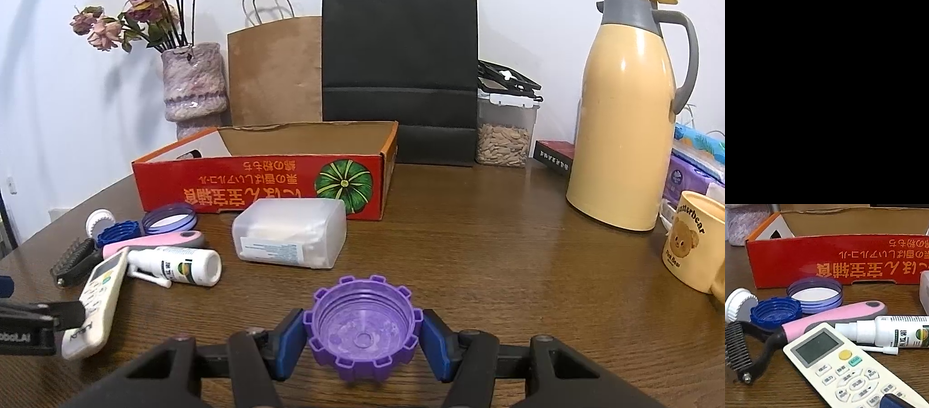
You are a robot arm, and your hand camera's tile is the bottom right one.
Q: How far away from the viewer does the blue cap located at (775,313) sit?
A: 0.271 m
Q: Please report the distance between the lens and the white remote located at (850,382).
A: 0.183 m
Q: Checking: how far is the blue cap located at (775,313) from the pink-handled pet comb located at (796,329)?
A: 0.038 m
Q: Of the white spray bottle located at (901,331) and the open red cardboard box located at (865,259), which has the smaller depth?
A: The white spray bottle
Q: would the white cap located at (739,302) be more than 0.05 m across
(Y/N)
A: N
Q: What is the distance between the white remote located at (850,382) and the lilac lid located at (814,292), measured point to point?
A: 0.172 m
